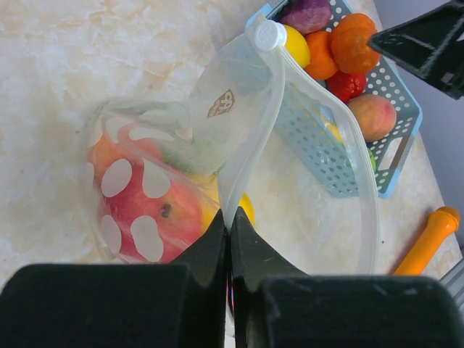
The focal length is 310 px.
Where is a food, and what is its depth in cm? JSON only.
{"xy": [306, 14], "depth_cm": 45.4}
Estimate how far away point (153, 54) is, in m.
0.384
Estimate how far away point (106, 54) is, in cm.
35.5
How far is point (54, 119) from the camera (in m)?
0.315
